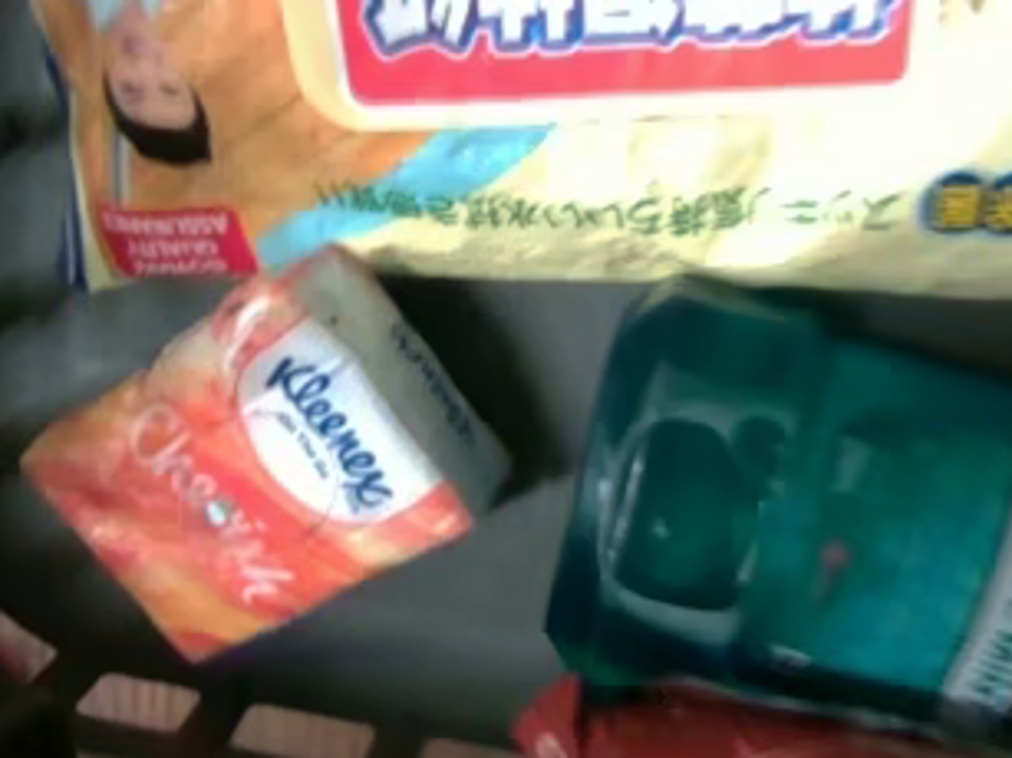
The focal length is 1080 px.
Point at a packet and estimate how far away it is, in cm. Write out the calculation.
Location: (285, 463)
Edges: (176, 341), (355, 582)
Size in pixels = √((355 - 176)² + (582 - 341)²) = 300 px
Real size ≈ 5.2 cm
Depth = focal length × real size / size in pixels = 1080 × 5.2 / 300 = 18.7 cm
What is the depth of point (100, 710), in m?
0.210
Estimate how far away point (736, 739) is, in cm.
17.5
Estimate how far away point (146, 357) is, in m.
0.220
